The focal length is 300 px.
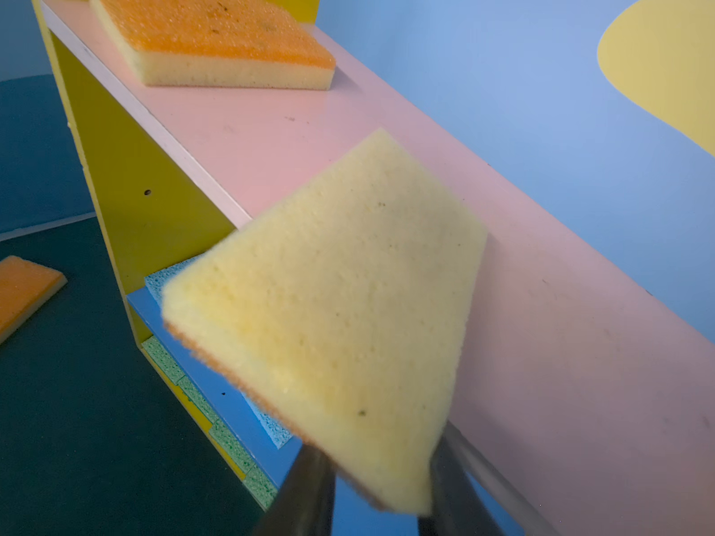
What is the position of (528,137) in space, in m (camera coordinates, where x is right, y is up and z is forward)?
(0.177, 0.126, 0.295)

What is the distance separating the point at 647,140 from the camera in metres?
0.238

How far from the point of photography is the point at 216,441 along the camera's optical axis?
406 millimetres

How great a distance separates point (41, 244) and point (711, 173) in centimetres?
81.4

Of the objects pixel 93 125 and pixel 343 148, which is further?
pixel 93 125

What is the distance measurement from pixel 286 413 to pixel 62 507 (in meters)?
0.452

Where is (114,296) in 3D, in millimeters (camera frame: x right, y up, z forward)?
(-368, -39, 479)

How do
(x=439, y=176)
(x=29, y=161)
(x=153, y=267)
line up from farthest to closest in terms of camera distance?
(x=29, y=161) > (x=153, y=267) > (x=439, y=176)

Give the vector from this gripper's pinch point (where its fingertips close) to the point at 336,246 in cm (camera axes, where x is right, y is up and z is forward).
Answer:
(-1.0, 5.1, 0.5)

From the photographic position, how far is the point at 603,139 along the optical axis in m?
0.257

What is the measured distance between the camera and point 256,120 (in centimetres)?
15.6

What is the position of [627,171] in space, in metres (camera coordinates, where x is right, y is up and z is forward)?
(0.243, 0.081, 0.256)

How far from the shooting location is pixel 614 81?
237 mm

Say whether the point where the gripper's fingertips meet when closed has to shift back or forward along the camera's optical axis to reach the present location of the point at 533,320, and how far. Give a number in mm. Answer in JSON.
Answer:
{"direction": "forward", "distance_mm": 52}

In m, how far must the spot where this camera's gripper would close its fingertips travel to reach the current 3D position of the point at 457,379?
0.039

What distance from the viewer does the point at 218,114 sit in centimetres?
14.7

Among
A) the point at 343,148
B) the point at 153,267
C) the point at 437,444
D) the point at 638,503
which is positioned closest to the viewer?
the point at 437,444

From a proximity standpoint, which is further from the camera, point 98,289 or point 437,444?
point 98,289

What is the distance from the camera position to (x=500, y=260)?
169 millimetres

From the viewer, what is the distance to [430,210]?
0.478 feet

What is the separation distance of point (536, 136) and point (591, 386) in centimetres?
24.3

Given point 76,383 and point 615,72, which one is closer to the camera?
point 615,72

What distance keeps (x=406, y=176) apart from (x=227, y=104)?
0.100m

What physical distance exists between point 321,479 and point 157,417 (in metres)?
0.447

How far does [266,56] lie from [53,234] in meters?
0.555

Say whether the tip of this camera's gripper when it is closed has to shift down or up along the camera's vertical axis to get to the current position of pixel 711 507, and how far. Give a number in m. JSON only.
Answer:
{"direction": "down", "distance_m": 0.047}

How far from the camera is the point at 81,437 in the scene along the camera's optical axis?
0.384 metres
